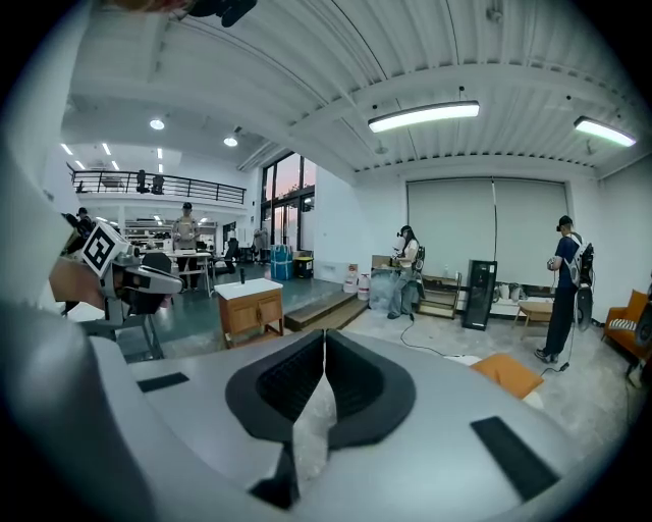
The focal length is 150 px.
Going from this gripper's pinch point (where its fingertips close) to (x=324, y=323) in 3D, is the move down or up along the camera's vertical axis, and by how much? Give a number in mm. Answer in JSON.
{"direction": "down", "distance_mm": 898}

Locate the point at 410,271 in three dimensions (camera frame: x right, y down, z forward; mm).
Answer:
(1370, 247, 2331)

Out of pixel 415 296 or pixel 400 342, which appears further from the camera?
pixel 415 296

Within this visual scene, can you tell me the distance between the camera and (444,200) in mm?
2428

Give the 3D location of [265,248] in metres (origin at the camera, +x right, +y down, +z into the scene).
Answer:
(-2.644, -0.365, 6.414)

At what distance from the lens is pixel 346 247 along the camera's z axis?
3657 mm

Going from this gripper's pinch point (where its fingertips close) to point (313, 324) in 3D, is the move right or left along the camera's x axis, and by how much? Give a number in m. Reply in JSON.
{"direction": "left", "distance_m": 0.175}

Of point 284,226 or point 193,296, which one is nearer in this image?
point 193,296

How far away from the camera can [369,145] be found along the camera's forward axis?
7.387 feet

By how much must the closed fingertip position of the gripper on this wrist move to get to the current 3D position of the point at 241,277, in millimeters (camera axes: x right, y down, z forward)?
(-925, 181, 1464)

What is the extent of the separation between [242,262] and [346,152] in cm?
627.6

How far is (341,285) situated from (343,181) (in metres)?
2.553

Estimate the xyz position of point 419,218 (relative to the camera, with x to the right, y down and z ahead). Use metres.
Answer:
(1.860, -0.760, 2.765)

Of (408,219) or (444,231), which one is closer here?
(444,231)

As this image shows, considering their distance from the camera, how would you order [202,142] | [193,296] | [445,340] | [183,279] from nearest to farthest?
1. [445,340]
2. [193,296]
3. [183,279]
4. [202,142]

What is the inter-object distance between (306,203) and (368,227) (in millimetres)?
2553

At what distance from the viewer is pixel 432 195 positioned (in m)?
2.568

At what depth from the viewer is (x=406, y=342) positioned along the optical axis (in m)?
1.696

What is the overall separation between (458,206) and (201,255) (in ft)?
15.209

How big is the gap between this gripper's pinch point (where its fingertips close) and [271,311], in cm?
159.6

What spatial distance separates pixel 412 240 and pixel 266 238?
5644 mm

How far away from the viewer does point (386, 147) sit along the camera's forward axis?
1733 mm

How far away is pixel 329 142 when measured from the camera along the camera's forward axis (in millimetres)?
2238

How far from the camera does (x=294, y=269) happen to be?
13.682 ft

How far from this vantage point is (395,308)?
2.388m

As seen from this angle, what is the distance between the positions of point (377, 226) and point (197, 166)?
777.5 centimetres

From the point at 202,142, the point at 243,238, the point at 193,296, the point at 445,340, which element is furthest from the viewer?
the point at 243,238
